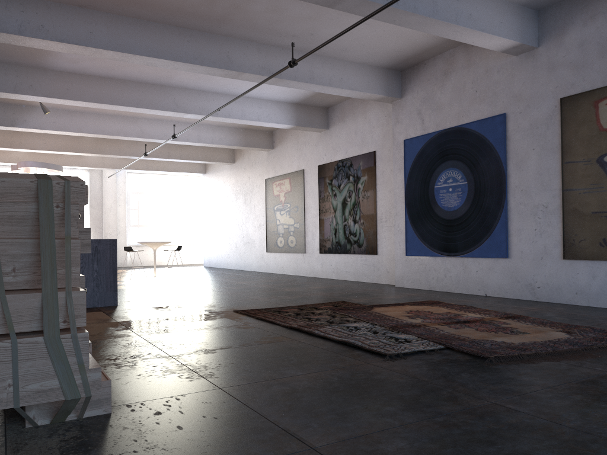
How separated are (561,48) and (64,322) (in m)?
6.80

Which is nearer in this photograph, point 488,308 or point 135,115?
point 488,308

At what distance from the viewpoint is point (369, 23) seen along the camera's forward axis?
294 inches

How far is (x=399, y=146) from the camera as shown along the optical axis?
9694 millimetres

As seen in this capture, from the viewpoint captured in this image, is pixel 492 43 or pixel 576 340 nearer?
pixel 576 340

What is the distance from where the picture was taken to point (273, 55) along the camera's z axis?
27.1 ft

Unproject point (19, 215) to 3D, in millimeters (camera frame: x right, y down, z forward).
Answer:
(-1516, -114, 2596)

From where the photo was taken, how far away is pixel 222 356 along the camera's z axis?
13.3 ft

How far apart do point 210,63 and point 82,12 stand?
1756mm

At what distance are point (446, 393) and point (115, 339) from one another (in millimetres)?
3242

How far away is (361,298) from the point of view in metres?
7.87

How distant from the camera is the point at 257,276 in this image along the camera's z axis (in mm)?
13276

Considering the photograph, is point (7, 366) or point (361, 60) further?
point (361, 60)

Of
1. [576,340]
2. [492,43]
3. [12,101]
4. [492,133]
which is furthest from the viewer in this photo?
[12,101]

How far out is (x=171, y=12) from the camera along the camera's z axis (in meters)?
7.02

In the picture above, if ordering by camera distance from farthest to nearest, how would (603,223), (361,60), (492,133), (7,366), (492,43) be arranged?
(361,60), (492,133), (492,43), (603,223), (7,366)

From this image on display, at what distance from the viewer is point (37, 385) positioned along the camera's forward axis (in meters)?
2.35

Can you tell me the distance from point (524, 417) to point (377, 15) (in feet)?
16.1

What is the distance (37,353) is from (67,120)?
11.1 m

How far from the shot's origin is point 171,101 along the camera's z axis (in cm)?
1030

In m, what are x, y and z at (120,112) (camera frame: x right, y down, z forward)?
(-4.83, -2.96, 12.30)

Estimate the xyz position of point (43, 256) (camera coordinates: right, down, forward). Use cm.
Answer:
(-135, 8, 250)

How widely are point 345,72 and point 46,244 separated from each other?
7261mm
